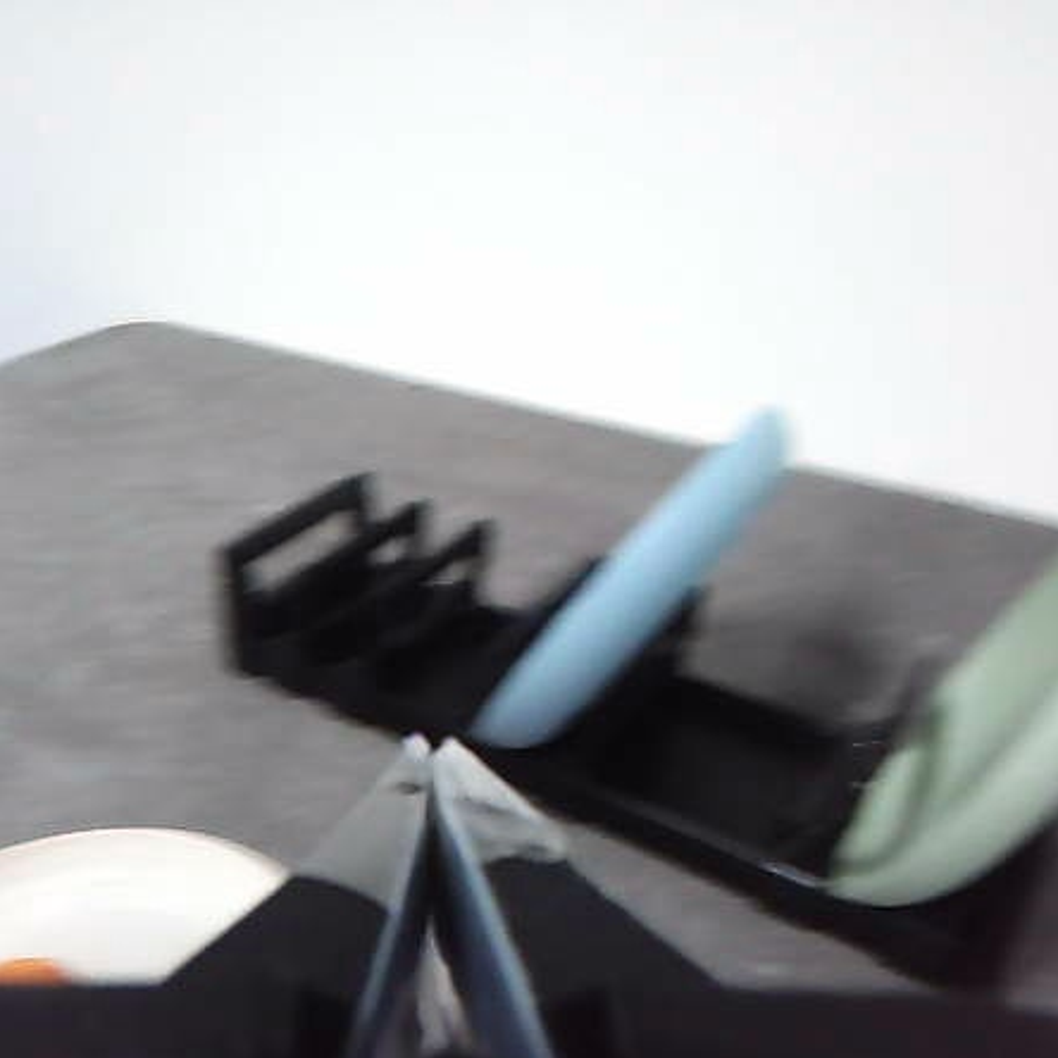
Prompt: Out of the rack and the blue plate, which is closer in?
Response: blue plate

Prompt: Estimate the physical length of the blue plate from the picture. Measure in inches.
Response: 7.3

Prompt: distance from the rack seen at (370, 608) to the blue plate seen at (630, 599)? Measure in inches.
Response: 6.5

